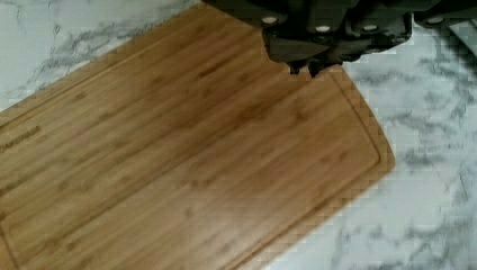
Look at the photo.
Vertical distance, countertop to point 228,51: 1.7cm
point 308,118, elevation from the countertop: 1.6cm
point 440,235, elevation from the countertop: 0.0cm
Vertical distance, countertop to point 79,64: 0.0cm
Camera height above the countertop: 39.3cm
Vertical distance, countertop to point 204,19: 1.8cm
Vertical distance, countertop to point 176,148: 1.6cm
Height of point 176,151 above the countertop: 1.5cm
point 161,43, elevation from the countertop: 1.7cm
